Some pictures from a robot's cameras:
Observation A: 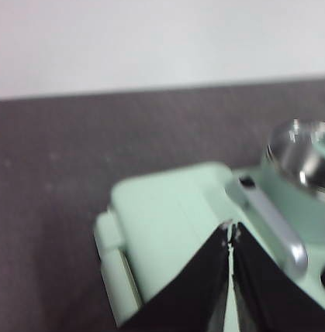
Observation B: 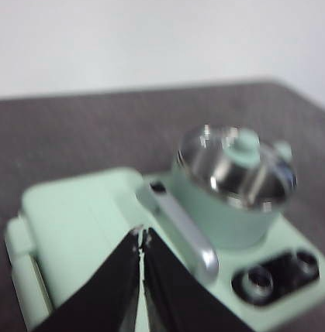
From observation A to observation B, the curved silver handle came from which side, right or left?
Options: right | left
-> right
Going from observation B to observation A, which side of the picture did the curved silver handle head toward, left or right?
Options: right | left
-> right
